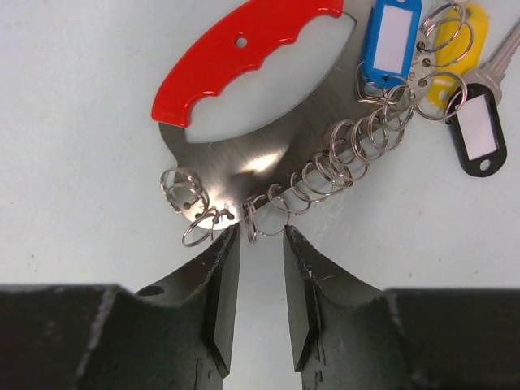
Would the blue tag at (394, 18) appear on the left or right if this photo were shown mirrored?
left
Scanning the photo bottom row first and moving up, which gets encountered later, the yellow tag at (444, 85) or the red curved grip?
the red curved grip
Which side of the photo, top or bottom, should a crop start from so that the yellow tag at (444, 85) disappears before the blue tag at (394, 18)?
bottom
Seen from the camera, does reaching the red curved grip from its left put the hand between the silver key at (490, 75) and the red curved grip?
no
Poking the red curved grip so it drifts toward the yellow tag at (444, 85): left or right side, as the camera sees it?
left
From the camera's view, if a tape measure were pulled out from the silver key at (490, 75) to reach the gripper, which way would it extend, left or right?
left
